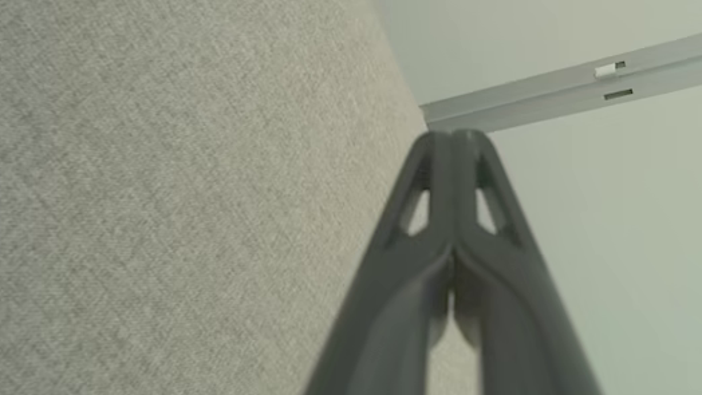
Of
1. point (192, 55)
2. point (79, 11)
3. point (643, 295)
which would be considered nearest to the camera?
point (79, 11)

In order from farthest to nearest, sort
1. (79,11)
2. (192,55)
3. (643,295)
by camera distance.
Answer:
(643,295) > (192,55) > (79,11)

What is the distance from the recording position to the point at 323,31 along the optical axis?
0.317m

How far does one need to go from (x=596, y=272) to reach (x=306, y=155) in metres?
0.707

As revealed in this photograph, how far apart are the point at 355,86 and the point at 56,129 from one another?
0.183 meters

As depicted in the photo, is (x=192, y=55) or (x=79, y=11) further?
(x=192, y=55)

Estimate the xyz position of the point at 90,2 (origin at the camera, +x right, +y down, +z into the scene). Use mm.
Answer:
(-73, -55, 188)

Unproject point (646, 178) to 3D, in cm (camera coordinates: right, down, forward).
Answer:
(35.8, -2.0, 76.1)

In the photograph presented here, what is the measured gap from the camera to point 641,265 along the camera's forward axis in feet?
2.773

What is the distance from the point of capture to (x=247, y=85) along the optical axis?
0.813 feet

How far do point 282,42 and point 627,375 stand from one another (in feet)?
2.948

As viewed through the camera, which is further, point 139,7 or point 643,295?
point 643,295

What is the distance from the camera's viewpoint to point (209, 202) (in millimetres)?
219

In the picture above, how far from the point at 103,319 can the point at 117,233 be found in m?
0.022

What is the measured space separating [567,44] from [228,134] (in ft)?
1.789

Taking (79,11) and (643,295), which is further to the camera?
(643,295)

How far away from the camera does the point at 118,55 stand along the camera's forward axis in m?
0.194

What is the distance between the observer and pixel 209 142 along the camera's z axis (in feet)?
0.733

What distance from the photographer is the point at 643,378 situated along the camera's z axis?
97.5cm

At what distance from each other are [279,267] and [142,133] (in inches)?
2.90

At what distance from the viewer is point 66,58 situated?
178 millimetres

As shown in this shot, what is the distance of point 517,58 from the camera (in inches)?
28.04

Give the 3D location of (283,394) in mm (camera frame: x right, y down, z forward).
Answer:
(-22, 66, 235)
